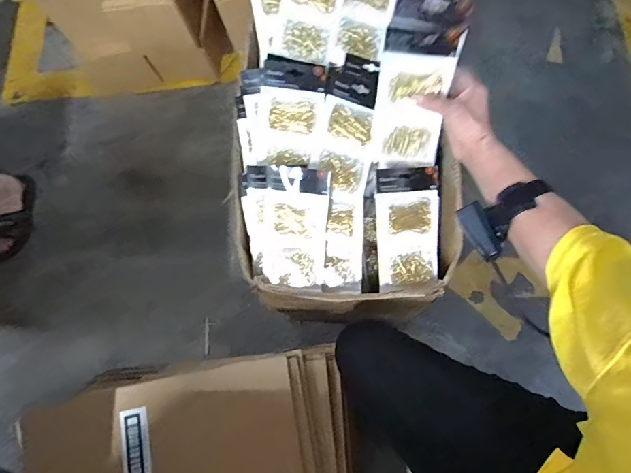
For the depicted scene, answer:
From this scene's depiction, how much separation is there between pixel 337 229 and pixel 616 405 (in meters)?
0.43

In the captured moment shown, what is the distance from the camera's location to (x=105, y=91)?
1.38 m

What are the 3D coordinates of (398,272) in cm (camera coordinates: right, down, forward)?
(13.4, 5.8, 63.7)

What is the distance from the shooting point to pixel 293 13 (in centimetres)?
67.3

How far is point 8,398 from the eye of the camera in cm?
114.7

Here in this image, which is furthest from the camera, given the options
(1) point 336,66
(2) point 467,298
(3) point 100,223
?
(3) point 100,223

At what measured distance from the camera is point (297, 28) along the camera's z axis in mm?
675

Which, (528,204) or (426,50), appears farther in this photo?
(426,50)

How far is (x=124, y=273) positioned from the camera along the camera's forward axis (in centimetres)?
132.7

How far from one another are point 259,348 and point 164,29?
93.7 centimetres

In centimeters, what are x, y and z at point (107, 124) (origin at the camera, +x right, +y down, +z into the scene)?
(-67.9, -36.9, 139.7)

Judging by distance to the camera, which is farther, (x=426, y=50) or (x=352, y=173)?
(x=352, y=173)

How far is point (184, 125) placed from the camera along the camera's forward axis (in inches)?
56.50

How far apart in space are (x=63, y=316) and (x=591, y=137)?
181.0 centimetres

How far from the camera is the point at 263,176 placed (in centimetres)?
63.3

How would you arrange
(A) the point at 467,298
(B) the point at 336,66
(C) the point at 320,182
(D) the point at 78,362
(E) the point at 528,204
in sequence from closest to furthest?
(E) the point at 528,204, (C) the point at 320,182, (B) the point at 336,66, (A) the point at 467,298, (D) the point at 78,362

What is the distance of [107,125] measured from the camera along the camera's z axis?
1.40 meters

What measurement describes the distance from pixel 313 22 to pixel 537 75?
111.2 centimetres

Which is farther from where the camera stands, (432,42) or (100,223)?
(100,223)

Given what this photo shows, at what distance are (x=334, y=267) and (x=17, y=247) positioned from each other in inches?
42.94

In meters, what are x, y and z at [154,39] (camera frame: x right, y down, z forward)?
(-0.464, -0.576, 1.239)

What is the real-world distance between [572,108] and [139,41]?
55.84 inches

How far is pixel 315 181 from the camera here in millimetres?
614
